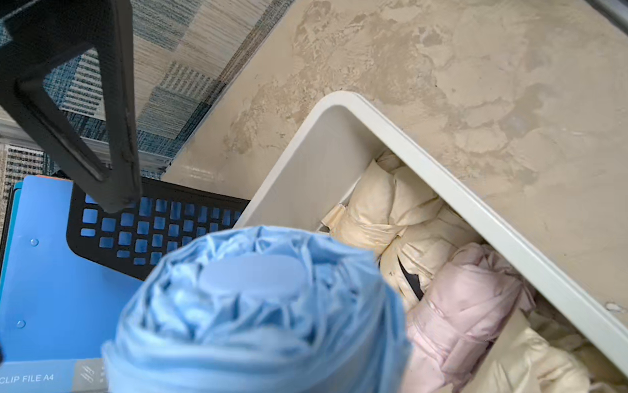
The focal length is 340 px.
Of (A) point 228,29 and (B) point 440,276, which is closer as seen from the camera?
(B) point 440,276

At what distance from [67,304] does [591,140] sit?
1.757 feet

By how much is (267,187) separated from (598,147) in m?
0.265

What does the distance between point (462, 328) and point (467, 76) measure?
9.06 inches

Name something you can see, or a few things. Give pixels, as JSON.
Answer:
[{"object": "light blue folded umbrella", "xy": [254, 355]}]

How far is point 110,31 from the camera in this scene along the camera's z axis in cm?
10.1

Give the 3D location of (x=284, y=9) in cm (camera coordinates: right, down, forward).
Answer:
(-5.7, -32.3, 61.2)

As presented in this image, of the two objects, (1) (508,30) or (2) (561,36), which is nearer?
(2) (561,36)

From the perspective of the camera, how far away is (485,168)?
344 millimetres

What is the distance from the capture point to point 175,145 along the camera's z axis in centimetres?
79.4

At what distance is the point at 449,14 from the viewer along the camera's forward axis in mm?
385

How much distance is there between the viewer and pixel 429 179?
228mm

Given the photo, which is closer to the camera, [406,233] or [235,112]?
[406,233]

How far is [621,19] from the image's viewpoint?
302 mm

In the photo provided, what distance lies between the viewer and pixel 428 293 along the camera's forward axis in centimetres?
30.5

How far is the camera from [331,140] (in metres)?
0.311

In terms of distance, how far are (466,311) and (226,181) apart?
0.447 metres

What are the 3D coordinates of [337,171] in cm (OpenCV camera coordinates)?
(2.0, -2.3, 34.6)
